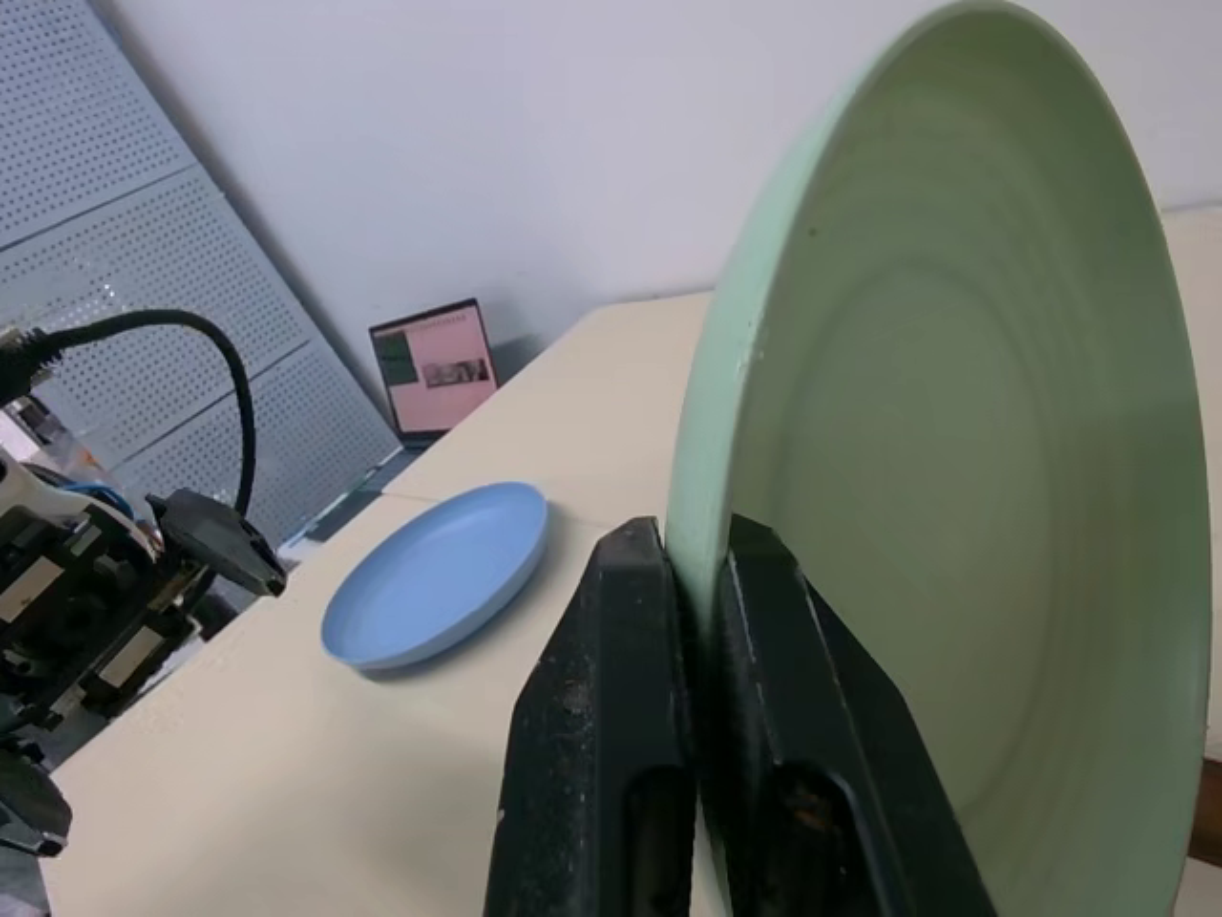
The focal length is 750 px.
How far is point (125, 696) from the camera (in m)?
0.224
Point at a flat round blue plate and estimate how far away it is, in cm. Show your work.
Position in the image: (438, 575)
Opposite edges: (335, 656), (544, 499)
Apparent size = √((544 - 335)² + (656 - 499)²) = 261 px
Physical size ≈ 18.5 cm
Distance = focal length × physical size / apparent size = 750 × 18.5 / 261 = 53.2 cm
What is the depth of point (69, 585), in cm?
21.7
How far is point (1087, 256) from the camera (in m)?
0.170
